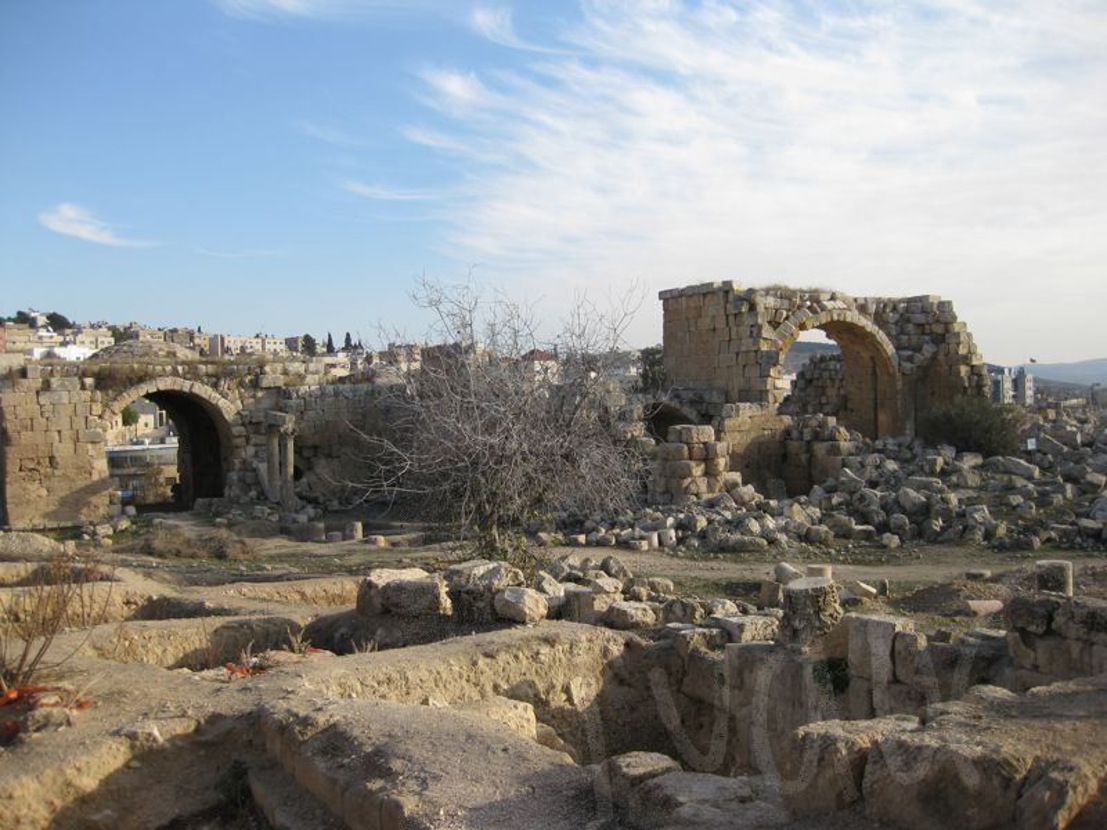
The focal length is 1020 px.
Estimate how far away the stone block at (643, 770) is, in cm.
395.3
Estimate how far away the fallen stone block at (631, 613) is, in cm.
721.9
